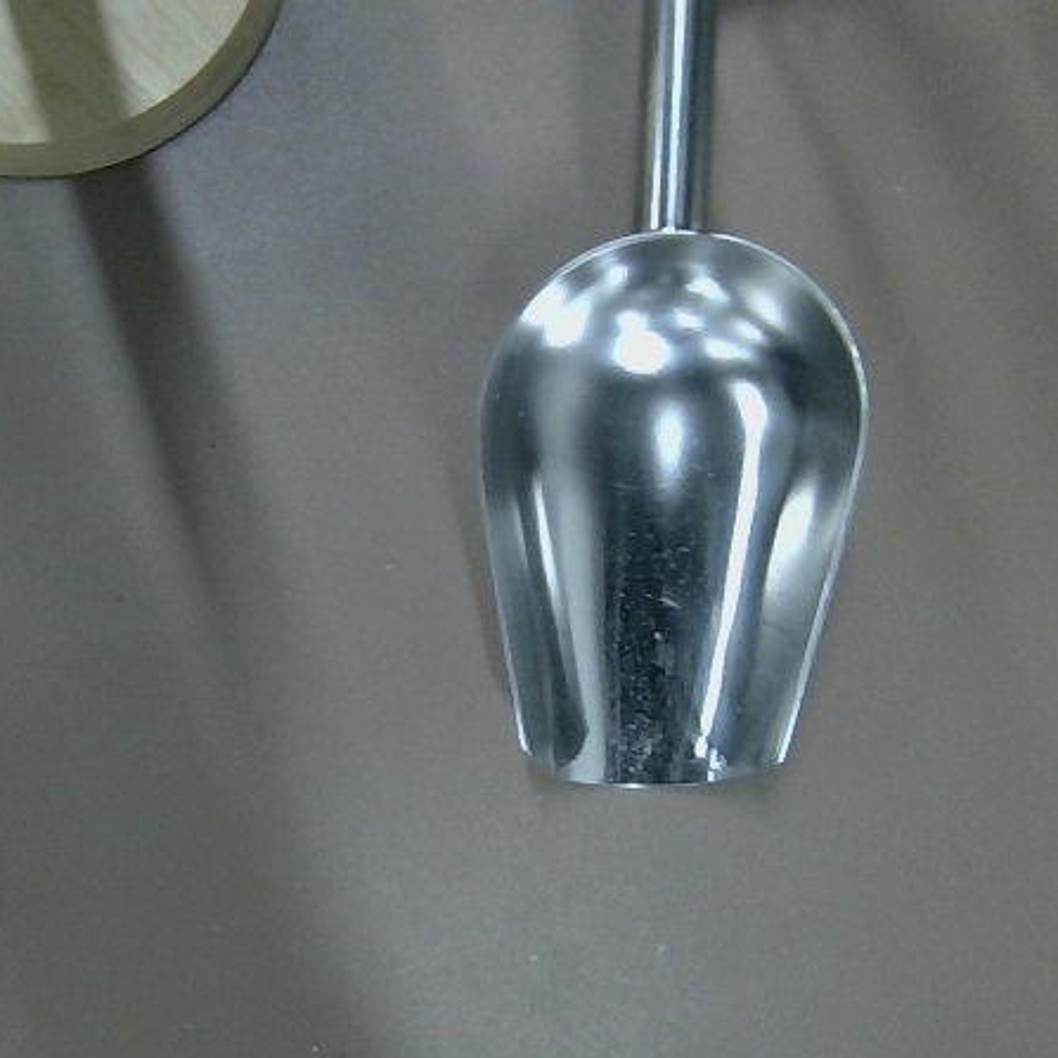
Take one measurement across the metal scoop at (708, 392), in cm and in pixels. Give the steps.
Real size ≈ 9.5 cm
Endpoints: (486, 392), (865, 392)
Apparent size = 865 - 486 = 379 px
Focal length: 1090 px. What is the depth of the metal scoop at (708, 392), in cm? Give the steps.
Distance = focal length × real size / apparent size = 1090 × 9.5 / 379 = 27.3 cm
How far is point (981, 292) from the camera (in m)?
0.309
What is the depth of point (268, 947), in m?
0.307
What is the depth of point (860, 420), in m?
0.277
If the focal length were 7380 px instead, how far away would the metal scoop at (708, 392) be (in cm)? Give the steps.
Distance = focal length × real size / apparent size = 7380 × 9.5 / 379 = 185.0 cm
